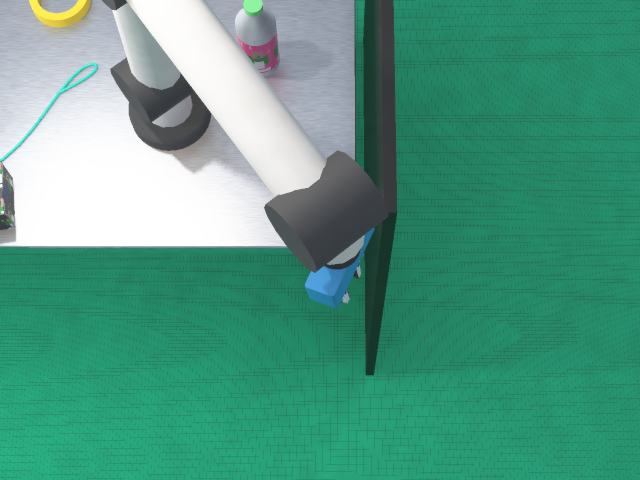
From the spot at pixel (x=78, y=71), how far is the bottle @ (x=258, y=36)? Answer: 34 cm
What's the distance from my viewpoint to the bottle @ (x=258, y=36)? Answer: 181 cm
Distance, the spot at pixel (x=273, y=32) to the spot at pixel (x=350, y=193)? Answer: 57 cm
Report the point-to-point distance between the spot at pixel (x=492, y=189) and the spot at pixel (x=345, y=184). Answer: 156 cm
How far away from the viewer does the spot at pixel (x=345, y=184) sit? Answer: 134 cm
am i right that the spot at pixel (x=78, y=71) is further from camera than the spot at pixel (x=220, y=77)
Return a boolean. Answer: true
